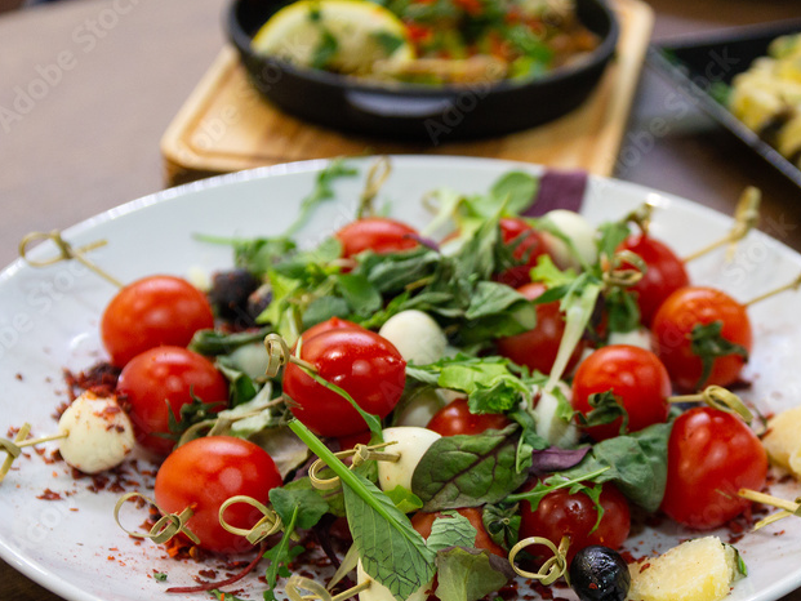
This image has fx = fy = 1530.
nearest to cam (the surface at <63, 263>|the white cheese ball at <96, 433>) ... white cheese ball at <96, 433>
distance from camera to the surface at <470, 102> (m) ... 0.649
depth order the lemon slice at <334, 35> vs the red cherry tomato on skewer at <152, 316> - farther ... lemon slice
distance from camera to the cherry tomato at <217, 485> (m) ... 0.429
